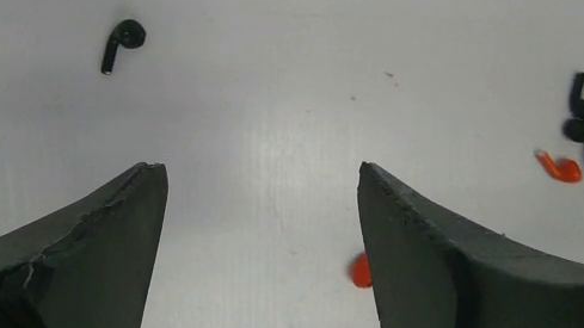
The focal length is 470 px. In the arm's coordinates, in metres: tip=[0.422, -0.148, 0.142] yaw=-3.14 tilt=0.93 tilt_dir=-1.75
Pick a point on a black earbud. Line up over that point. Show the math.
Black earbud: pixel (129, 33)
Spot straight below the gripper: (211, 153)
Offset right in the image: about -0.045 m
Offset up in the image: about 0.064 m
Image right, in the arm's axes = (cos(yaw), sin(yaw)) = (cos(-3.14), sin(-3.14)) = (-1.000, -0.002)
Image up, in the arm's axes = (-sin(yaw), cos(yaw)) = (0.002, -1.000)
Move = offset right * image right + offset up * image up = -0.045 * (-1.000, -0.002) + 0.064 * (0.002, -1.000) = (0.045, -0.064) m
Goal = tip + move = (0.422, -0.148) + (0.045, -0.064) = (0.467, -0.212) m
Length of the move = sqrt(0.045^2 + (-0.064)^2) = 0.078 m
Lined up before moving (within 0.02 m)? 0.078 >= 0.02, so no
